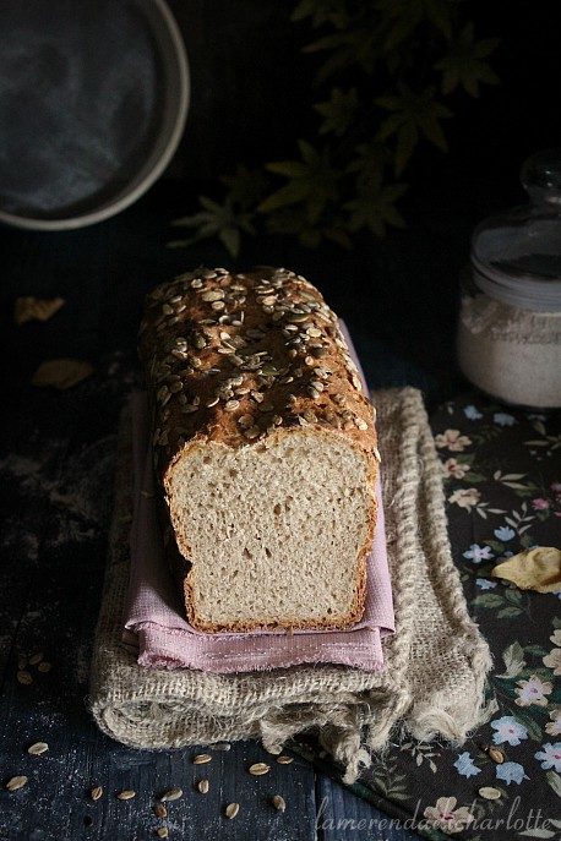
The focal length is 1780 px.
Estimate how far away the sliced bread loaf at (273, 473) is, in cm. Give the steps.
Edge pixels: (243, 273), (289, 630)
Real size ≈ 18.9 cm
Apparent size = √((289 - 243)² + (630 - 273)²) = 360 px
Distance = focal length · real size / apparent size = 1780 · 18.9 / 360 = 93.5 cm
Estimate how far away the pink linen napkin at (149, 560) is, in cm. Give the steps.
Edge pixels: (142, 392), (142, 666)
Real size ≈ 14.5 cm
Apparent size = 666 - 392 = 274 px
Distance = focal length · real size / apparent size = 1780 · 14.5 / 274 = 94.2 cm
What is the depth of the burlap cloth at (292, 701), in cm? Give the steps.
Edge pixels: (91, 658), (490, 658)
Real size ≈ 20.9 cm
Apparent size = 490 - 91 = 399 px
Distance = focal length · real size / apparent size = 1780 · 20.9 / 399 = 93.2 cm
